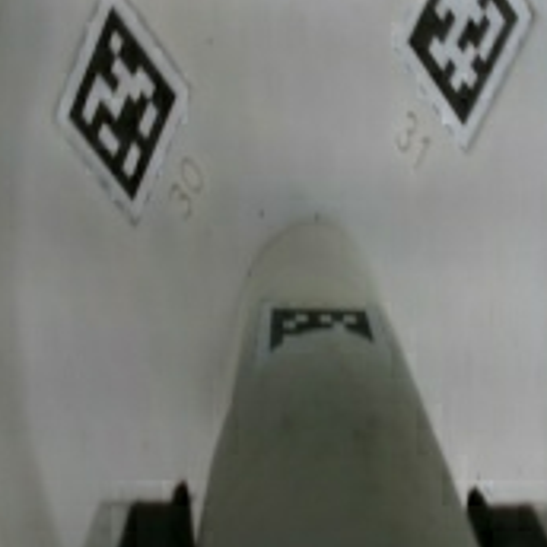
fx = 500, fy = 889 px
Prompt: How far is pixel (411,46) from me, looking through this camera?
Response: Depth: 5.3 inches.

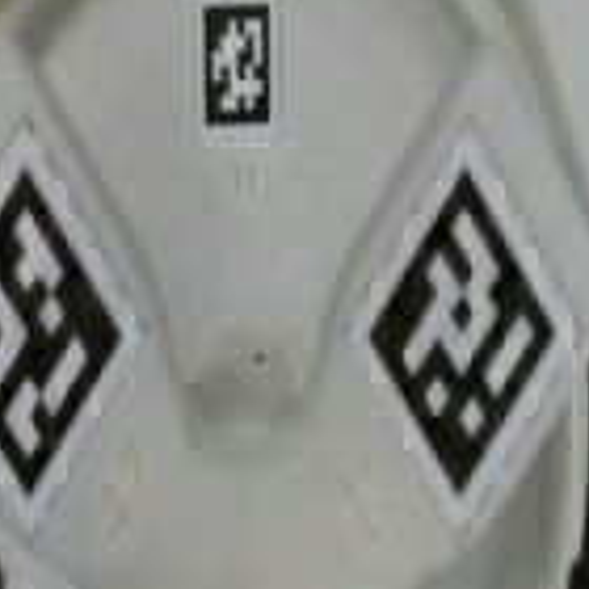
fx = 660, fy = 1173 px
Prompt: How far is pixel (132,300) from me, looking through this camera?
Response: Depth: 3.7 inches.

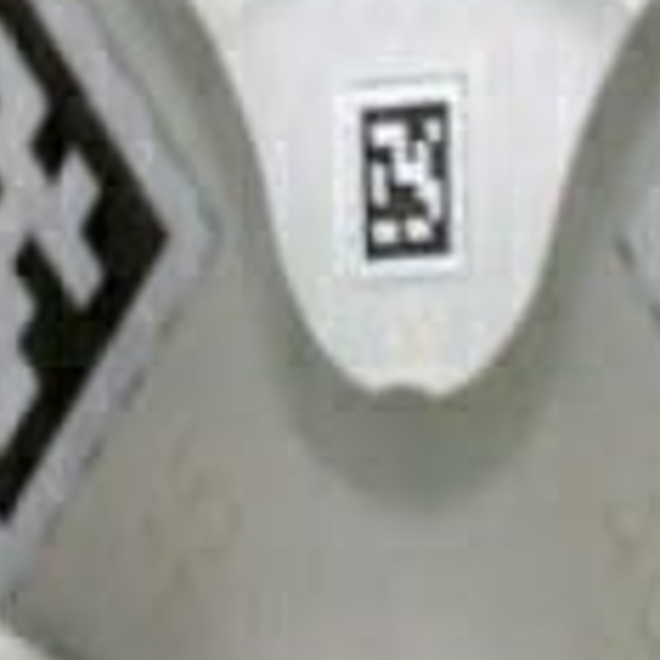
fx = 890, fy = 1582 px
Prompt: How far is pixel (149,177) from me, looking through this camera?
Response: Depth: 2.5 inches.

